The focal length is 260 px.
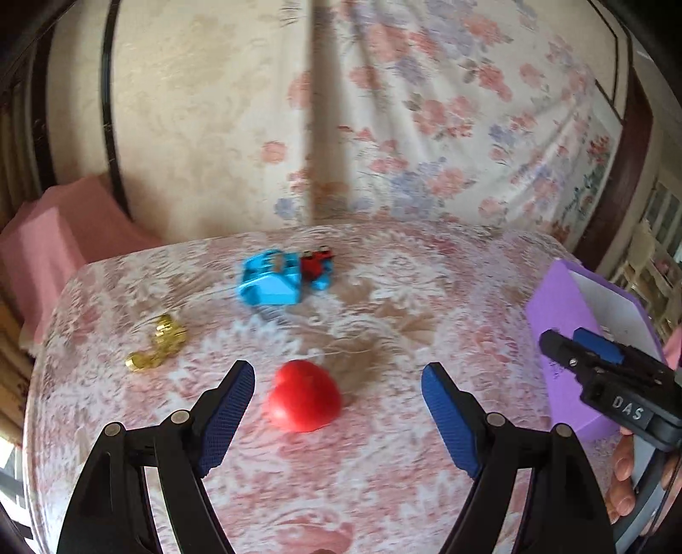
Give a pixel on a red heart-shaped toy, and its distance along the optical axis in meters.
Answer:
(304,396), 0.205 meters

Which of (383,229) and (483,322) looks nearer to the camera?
(483,322)

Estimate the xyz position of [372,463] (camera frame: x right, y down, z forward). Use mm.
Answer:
(33, 156, 206)

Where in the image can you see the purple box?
(563, 324)

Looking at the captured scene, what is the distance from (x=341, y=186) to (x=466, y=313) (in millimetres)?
472

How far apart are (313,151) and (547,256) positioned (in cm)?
66.7

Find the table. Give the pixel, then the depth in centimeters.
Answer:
(383, 469), 20.3 centimeters

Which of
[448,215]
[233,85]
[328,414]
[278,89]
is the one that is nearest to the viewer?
[328,414]

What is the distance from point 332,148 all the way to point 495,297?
492 millimetres

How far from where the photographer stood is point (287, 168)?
530 mm

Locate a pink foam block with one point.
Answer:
(56, 229)

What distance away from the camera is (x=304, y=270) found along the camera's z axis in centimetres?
35.1

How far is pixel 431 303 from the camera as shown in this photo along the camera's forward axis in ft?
1.180

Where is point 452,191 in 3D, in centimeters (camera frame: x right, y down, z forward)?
(36.3, -32.5, 72.1)

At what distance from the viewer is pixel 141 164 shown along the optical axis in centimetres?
51.4

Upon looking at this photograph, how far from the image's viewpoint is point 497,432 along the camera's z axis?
0.063 meters

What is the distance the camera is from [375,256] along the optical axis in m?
0.426

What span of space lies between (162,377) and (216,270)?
18.3cm

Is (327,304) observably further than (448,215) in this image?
No

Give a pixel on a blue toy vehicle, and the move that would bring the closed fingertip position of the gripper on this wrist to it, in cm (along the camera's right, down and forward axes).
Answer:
(270, 283), offset (-7.8, -4.9, 17.3)

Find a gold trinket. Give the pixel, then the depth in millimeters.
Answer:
(157, 341), 267 millimeters

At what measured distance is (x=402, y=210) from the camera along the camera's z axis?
0.734 m

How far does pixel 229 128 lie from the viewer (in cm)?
53.8
